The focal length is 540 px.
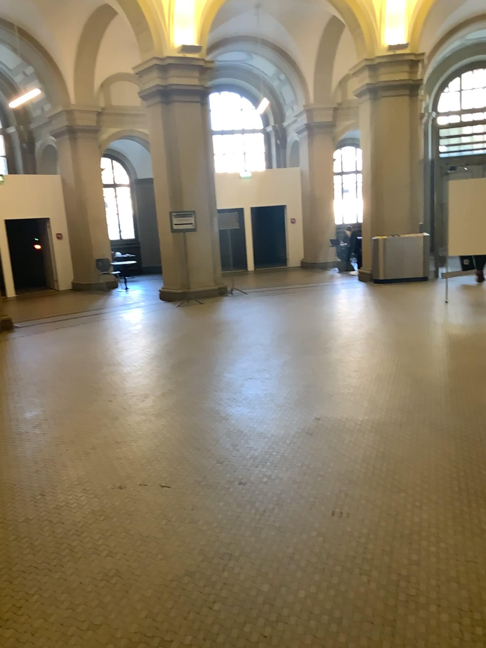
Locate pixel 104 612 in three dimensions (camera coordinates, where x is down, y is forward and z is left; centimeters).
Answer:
(120, 217, 56)

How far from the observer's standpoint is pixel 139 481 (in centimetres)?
326

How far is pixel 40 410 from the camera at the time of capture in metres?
4.62

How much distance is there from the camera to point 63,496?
313 cm

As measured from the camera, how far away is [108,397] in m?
4.88

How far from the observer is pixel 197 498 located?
302 centimetres

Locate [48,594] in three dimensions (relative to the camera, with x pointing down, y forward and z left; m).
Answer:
(1.19, 2.30, 0.83)

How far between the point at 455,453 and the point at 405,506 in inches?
29.3

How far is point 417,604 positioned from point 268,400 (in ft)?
8.38

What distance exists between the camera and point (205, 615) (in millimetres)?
2137

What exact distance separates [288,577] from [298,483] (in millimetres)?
830

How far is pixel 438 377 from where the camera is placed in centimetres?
481

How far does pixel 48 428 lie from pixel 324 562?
8.64 ft

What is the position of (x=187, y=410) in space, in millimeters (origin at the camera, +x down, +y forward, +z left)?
(775, 4469, 454)

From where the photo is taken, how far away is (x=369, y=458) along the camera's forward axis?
3.39m

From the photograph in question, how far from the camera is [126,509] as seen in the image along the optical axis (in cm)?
294

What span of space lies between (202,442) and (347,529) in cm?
140
